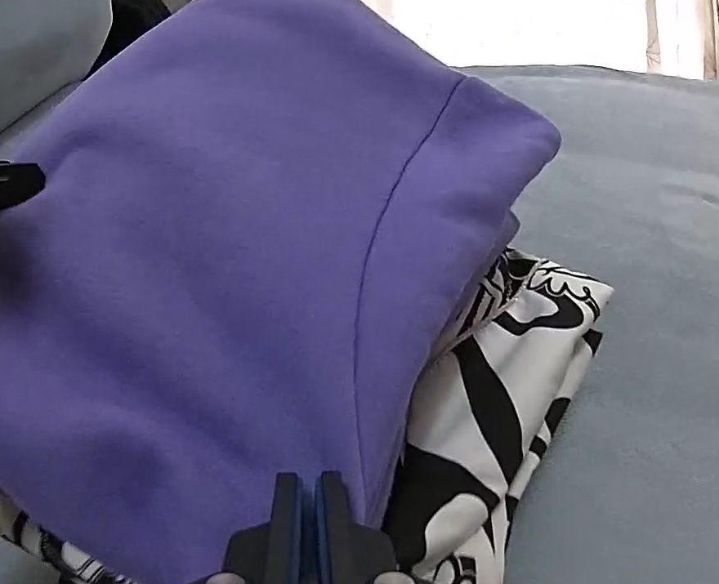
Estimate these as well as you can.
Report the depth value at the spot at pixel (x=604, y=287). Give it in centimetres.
23.4 cm
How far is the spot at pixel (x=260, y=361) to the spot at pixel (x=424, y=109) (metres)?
0.123 m
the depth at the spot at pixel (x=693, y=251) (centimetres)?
38.9 cm
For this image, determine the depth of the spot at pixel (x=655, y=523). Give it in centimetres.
23.4 cm
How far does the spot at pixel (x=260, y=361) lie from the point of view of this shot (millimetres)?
135 mm
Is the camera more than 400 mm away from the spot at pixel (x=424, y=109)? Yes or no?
no
